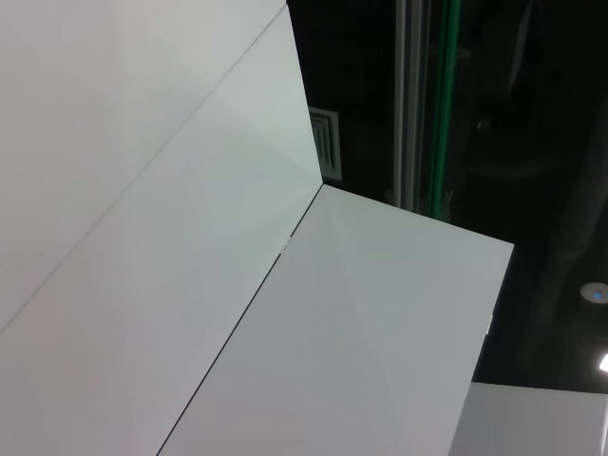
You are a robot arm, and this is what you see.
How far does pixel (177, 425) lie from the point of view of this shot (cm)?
Roughly 88.8 cm from the viewpoint.
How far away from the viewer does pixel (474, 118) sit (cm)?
About 282.3 cm from the camera.
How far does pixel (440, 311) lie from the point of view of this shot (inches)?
39.4 in or so.
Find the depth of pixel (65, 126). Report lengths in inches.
That's 22.9 in.
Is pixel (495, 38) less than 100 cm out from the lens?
nope
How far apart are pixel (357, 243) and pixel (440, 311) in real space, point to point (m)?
That's roughly 0.198 m.
